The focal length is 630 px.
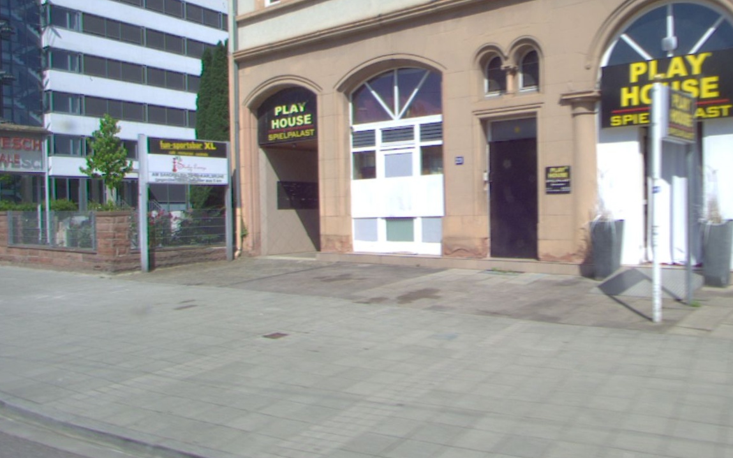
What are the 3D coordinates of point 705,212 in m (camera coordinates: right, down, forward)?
(5.03, -0.24, 8.73)

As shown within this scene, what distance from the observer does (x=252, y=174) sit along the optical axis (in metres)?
16.8

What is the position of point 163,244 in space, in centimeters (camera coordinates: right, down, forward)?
(-473, 36, 1568)

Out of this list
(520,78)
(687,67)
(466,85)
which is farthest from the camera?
(466,85)

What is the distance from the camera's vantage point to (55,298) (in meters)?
11.2

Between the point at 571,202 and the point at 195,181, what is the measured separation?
30.9 feet

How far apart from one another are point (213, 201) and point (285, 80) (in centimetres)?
351

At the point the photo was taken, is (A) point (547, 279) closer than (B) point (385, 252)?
Yes

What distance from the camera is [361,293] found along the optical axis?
9652mm

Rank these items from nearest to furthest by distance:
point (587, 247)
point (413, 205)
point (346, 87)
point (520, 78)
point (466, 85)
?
point (587, 247)
point (520, 78)
point (466, 85)
point (413, 205)
point (346, 87)

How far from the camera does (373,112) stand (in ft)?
44.9

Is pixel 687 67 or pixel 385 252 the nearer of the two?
pixel 687 67

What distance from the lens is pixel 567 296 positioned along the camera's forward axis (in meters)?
8.43

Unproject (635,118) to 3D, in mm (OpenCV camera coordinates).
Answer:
(3207, -1275, 7112)

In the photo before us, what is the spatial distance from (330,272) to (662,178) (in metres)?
6.17

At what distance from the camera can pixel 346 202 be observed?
46.4 ft

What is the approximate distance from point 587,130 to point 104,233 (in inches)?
417

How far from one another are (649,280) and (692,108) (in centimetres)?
255

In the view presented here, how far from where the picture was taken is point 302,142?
1459 centimetres

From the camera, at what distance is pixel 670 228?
8.40m

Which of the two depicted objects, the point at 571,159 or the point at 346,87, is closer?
the point at 571,159

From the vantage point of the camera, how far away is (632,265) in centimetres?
968

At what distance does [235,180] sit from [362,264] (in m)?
5.19
